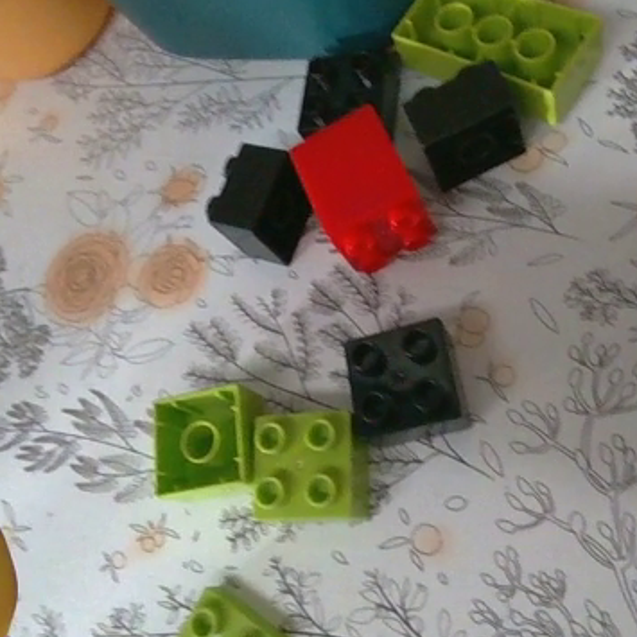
Report the 3D vector pointing from the gripper's fingertips to the black square. Axes: x forward, y left, z up. Units: inches.
Answer: (4.5, -0.7, 0.4)
